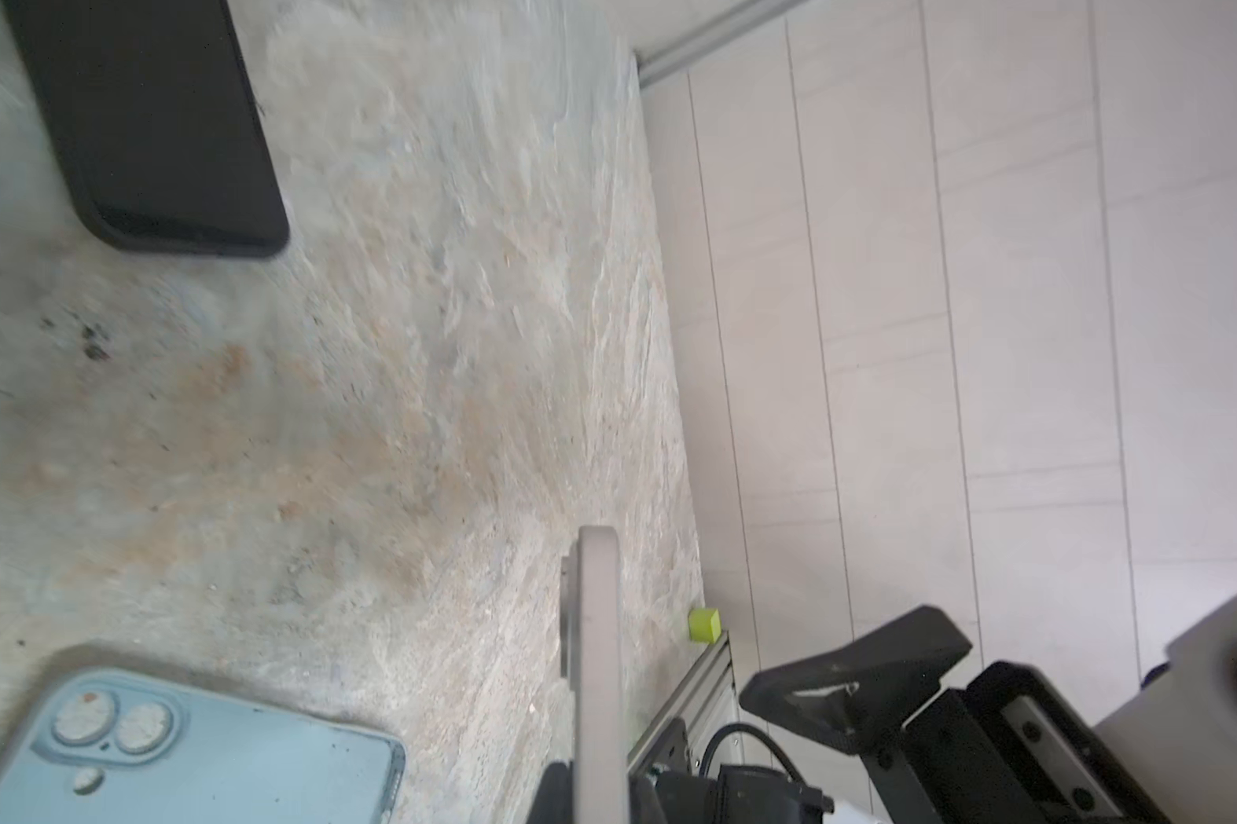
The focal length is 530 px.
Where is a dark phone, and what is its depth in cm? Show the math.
Pixel: (130, 53)
Endpoints: (51, 144), (250, 87)
Size in the image = √((250 - 51)² + (144 - 87)²) = 207 px
Actual size ≈ 8.0 cm
Depth = focal length · actual size / size in the image = 530 · 8.0 / 207 = 20.5 cm
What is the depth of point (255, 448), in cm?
22.6
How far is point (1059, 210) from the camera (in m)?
0.535
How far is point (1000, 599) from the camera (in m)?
0.601
